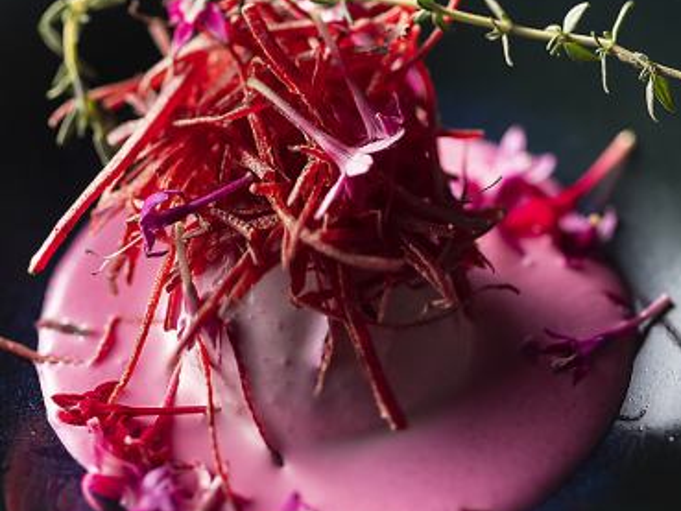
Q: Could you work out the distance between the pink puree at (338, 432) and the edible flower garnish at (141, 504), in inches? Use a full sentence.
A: Measured point to point, the pink puree at (338, 432) and the edible flower garnish at (141, 504) are 1 in apart.
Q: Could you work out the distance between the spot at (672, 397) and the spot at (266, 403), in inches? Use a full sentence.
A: Measured point to point, the spot at (672, 397) and the spot at (266, 403) are 2 in apart.
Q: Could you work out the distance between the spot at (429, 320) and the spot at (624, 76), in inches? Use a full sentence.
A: Measured point to point, the spot at (429, 320) and the spot at (624, 76) are 2 in apart.
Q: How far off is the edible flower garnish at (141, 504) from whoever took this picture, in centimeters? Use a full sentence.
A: The edible flower garnish at (141, 504) appears at a camera distance of 21 cm.
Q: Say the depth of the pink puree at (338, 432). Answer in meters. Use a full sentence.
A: In this image, the depth of the pink puree at (338, 432) is roughly 0.22 m.
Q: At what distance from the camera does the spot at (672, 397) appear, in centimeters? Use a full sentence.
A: The spot at (672, 397) appears at a camera distance of 23 cm.
